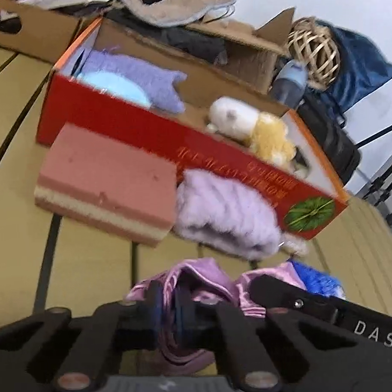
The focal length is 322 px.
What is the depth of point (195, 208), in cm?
24.5
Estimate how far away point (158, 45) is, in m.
0.405
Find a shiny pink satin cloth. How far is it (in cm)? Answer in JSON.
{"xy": [205, 279], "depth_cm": 15.7}
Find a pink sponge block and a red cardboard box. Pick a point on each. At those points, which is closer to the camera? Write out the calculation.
Pink sponge block: pixel (106, 185), depth ≈ 21.8 cm
Red cardboard box: pixel (128, 125), depth ≈ 24.7 cm
Comparison: 21.8 < 24.7
Closer to the camera: pink sponge block
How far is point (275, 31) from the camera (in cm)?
65.4
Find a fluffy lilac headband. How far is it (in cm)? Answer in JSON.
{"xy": [226, 215], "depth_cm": 24.7}
